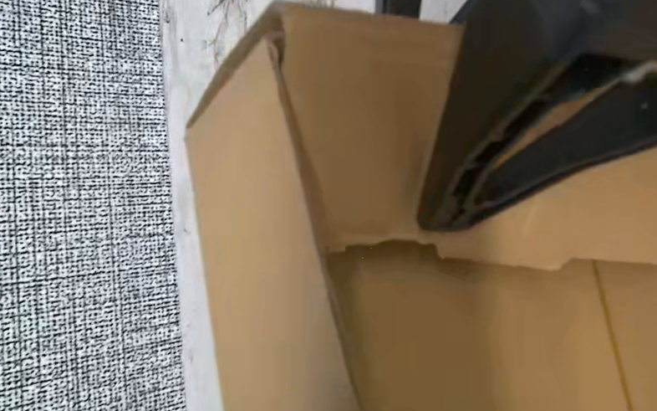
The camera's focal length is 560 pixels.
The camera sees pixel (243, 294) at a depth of 11.9 cm.
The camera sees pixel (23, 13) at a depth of 44.7 cm.
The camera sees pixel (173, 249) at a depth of 49.7 cm.
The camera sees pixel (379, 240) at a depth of 12.5 cm.
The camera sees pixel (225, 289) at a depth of 12.4 cm.
